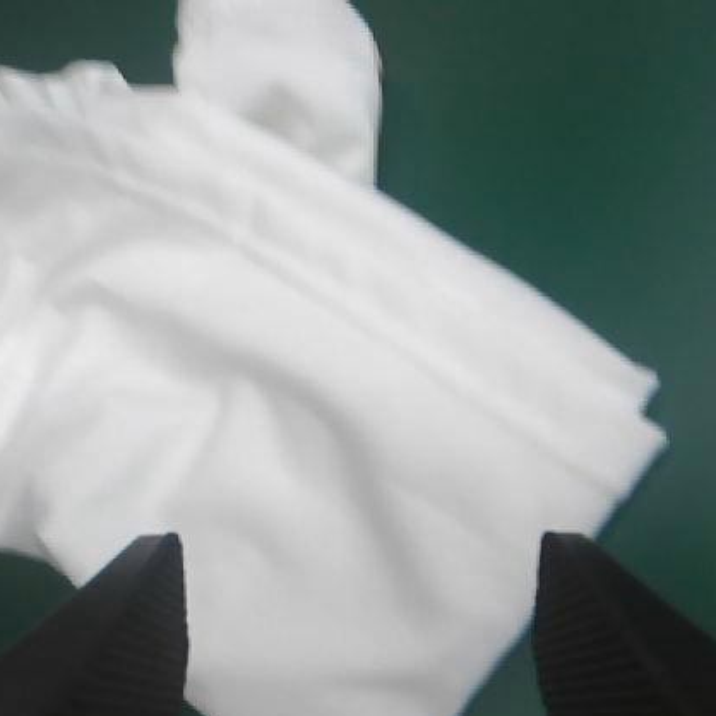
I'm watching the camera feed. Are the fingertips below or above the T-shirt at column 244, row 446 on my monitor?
below
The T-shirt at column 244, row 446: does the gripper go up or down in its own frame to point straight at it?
down
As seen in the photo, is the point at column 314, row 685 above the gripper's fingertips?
no
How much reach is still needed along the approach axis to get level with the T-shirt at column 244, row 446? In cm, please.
about 14.4cm
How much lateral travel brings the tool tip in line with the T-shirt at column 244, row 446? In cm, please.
3.4cm left
